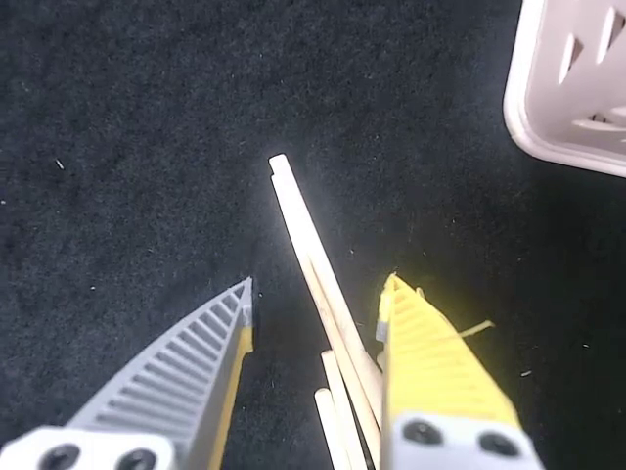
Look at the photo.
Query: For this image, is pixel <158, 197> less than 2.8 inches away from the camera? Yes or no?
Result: No.
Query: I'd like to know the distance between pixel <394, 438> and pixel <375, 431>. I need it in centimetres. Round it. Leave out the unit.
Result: 9
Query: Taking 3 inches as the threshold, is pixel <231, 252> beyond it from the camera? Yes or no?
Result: Yes.
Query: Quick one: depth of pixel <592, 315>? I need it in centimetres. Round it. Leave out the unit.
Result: 16
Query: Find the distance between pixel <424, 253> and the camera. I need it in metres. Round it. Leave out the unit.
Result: 0.16
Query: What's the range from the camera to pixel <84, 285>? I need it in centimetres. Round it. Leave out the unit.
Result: 16
